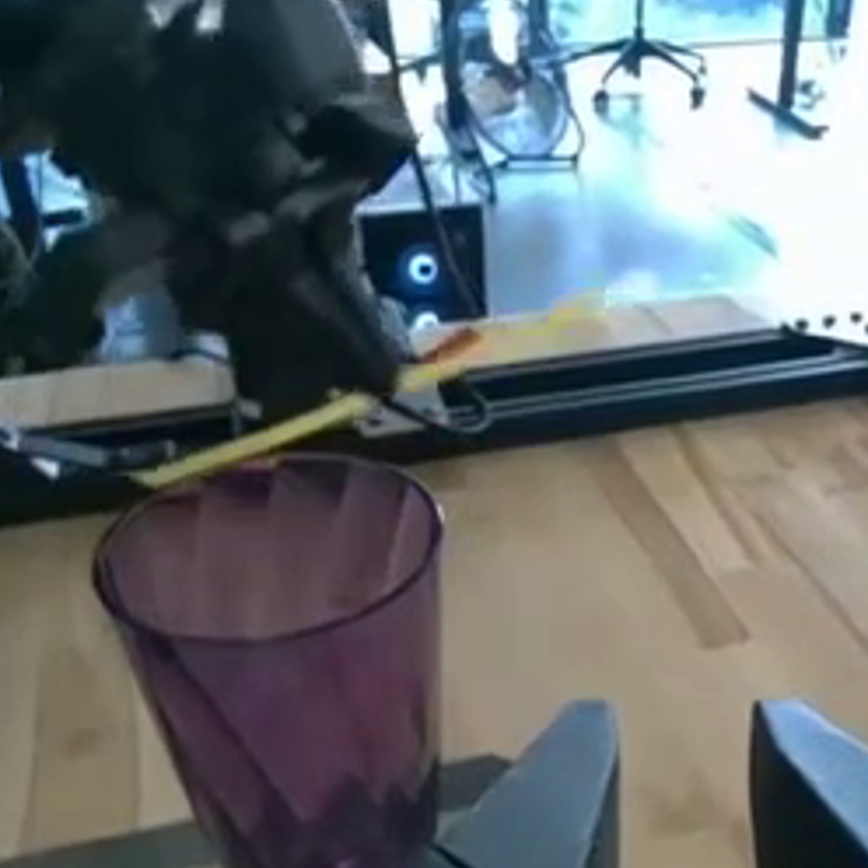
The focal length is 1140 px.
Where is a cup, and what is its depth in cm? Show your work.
Position in the image: (278, 659)
Edges: (169, 751), (438, 633)
Span in the image = √((438 - 169)² + (751 - 633)²) = 294 px
Physical span ≈ 7.6 cm
Depth = focal length × physical span / span in the image = 1140 × 7.6 / 294 = 29.5 cm
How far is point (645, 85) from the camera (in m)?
4.619
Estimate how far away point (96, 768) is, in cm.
44.7
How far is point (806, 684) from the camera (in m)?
0.489
